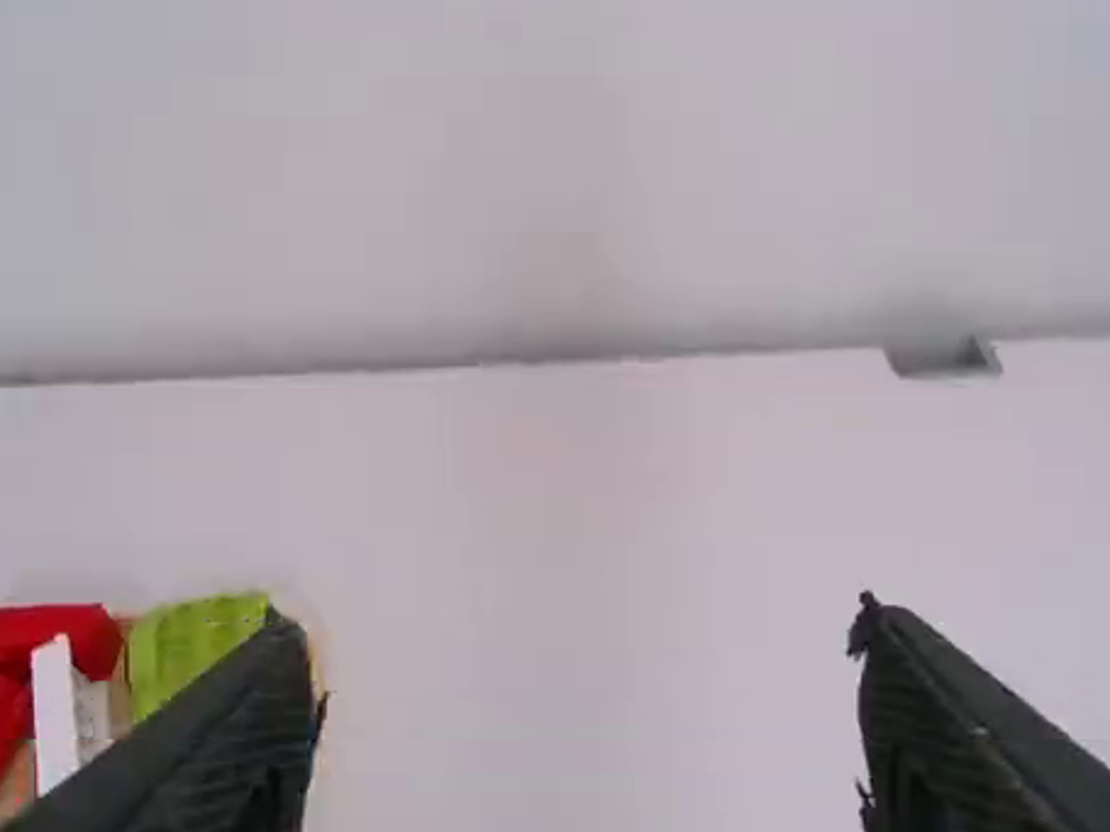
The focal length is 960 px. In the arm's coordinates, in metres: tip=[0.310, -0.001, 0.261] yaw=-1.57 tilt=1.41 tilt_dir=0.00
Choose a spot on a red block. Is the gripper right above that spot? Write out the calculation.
Red block: pixel (20, 635)
Spot straight below the gripper: below the image
Gap right in the image ≈ -0.241 m
Gap up in the image ≈ 0.191 m
Image right, in the arm's axes = (cos(yaw), sin(yaw)) = (cos(-1.57), sin(-1.57)) = (0.001, -1.000)
Image up, in the arm's axes = (-sin(yaw), cos(yaw)) = (1.000, 0.001)
Move = gap right * image right + gap up * image up = -0.241 * (0.001, -1.000) + 0.191 * (1.000, 0.001) = (0.191, 0.241) m
Goal = tip + move = (0.310, -0.001) + (0.191, 0.241) = (0.501, 0.240) m
Distance to move = sqrt(0.191^2 + 0.241^2) = 0.308 m
Lined up (within 0.02 m)? 0.308 >= 0.02, so no
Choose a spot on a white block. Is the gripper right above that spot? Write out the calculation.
White block: pixel (64, 713)
Spot straight below the gripper: below the image
Gap right in the image ≈ -0.203 m
Gap up in the image ≈ 0.151 m
Image right, in the arm's axes = (cos(yaw), sin(yaw)) = (cos(-1.57), sin(-1.57)) = (0.001, -1.000)
Image up, in the arm's axes = (-sin(yaw), cos(yaw)) = (1.000, 0.001)
Move = gap right * image right + gap up * image up = -0.203 * (0.001, -1.000) + 0.151 * (1.000, 0.001) = (0.151, 0.203) m
Goal = tip + move = (0.310, -0.001) + (0.151, 0.203) = (0.461, 0.202) m
Distance to move = sqrt(0.151^2 + 0.203^2) = 0.253 m
Lined up (within 0.02 m)? 0.253 >= 0.02, so no
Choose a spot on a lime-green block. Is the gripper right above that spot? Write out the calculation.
Lime-green block: pixel (191, 642)
Spot straight below the gripper: below the image
Gap right in the image ≈ -0.170 m
Gap up in the image ≈ 0.191 m
Image right, in the arm's axes = (cos(yaw), sin(yaw)) = (cos(-1.57), sin(-1.57)) = (0.001, -1.000)
Image up, in the arm's axes = (-sin(yaw), cos(yaw)) = (1.000, 0.001)
Move = gap right * image right + gap up * image up = -0.170 * (0.001, -1.000) + 0.191 * (1.000, 0.001) = (0.191, 0.170) m
Goal = tip + move = (0.310, -0.001) + (0.191, 0.170) = (0.501, 0.169) m
Distance to move = sqrt(0.191^2 + 0.170^2) = 0.256 m
Lined up (within 0.02 m)? 0.256 >= 0.02, so no
